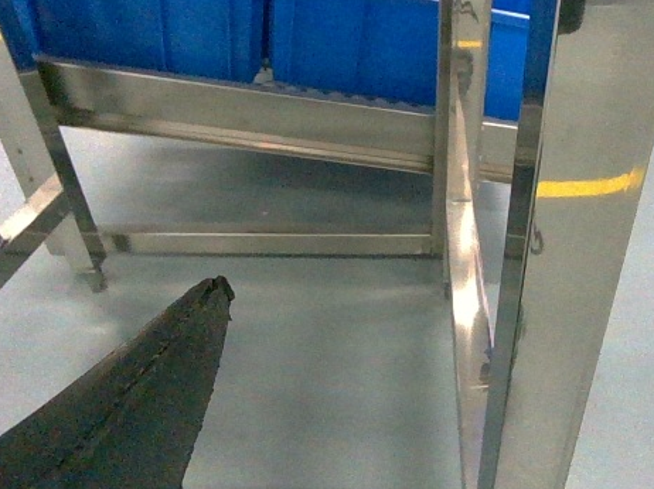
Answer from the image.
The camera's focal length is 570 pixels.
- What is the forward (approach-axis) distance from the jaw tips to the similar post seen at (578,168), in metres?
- 0.098 metres
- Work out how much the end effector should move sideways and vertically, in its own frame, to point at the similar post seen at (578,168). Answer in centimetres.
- Right 5.1 centimetres, down 3.1 centimetres
